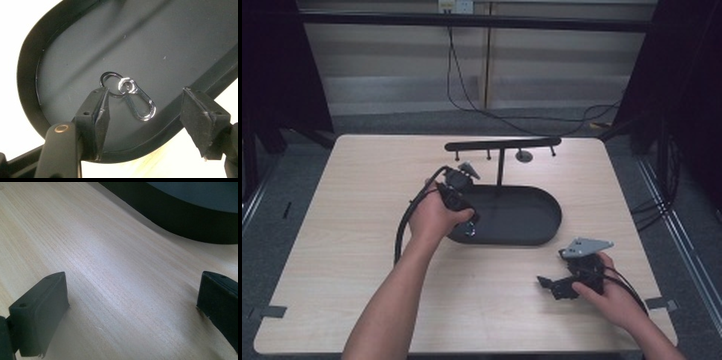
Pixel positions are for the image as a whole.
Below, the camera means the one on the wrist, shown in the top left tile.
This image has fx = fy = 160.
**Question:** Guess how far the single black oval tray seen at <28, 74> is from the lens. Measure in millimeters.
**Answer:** Roughly 154 mm.

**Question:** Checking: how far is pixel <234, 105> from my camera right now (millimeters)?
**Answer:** Around 167 mm.

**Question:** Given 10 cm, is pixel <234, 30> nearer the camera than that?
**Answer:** no

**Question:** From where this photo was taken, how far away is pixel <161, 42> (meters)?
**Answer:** Looks like 0.173 m.

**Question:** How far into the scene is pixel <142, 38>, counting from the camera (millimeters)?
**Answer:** Estimated at 173 mm.

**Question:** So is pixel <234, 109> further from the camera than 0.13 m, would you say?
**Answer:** yes

